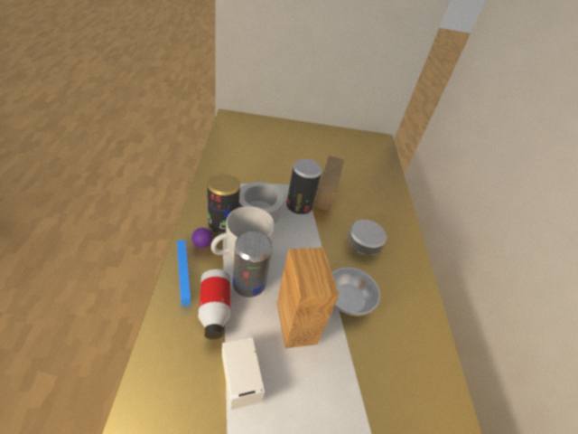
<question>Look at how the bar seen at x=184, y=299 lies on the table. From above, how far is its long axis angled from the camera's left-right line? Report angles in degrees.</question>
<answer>Approximately 75°</answer>
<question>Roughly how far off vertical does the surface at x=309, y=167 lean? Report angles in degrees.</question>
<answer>Approximately 90°</answer>
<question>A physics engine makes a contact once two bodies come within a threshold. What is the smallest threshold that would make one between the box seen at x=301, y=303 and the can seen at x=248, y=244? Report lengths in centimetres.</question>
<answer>Approximately 3.4 centimeters</answer>
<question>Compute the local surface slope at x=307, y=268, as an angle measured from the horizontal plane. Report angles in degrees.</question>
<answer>Approximately 0°</answer>
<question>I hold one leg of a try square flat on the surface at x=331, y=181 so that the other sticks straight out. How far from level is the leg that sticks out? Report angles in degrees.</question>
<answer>Approximately 90°</answer>
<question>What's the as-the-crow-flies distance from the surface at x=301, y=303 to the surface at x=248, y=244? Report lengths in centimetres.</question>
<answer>Approximately 15.2 centimeters</answer>
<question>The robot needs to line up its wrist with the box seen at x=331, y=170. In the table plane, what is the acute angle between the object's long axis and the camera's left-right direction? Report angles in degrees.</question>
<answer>Approximately 76°</answer>
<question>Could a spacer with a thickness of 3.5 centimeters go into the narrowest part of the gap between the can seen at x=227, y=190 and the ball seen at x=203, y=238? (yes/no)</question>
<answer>No</answer>
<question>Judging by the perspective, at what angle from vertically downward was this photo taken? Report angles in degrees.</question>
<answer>Approximately 45°</answer>
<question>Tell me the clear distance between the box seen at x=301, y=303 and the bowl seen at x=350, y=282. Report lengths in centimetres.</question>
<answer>Approximately 3.4 centimeters</answer>
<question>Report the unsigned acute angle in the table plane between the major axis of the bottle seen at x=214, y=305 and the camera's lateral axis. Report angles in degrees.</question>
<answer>Approximately 84°</answer>
